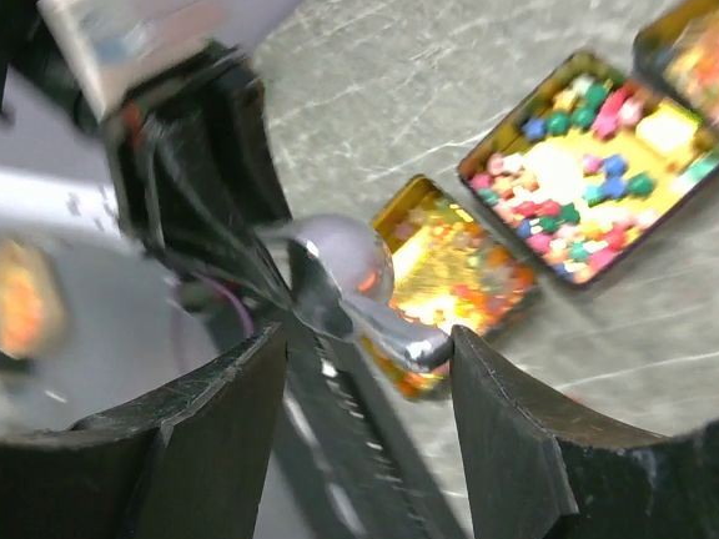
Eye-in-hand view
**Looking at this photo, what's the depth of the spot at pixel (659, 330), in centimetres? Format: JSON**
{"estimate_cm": 42.2}

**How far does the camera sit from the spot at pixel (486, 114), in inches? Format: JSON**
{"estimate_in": 21.5}

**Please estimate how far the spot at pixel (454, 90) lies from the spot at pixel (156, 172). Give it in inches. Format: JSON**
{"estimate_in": 16.8}

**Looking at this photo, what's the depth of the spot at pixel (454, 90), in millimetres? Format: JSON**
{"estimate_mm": 569}

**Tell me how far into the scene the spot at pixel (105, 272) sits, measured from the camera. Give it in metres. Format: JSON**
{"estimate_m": 0.769}

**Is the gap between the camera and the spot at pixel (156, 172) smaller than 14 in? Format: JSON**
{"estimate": true}

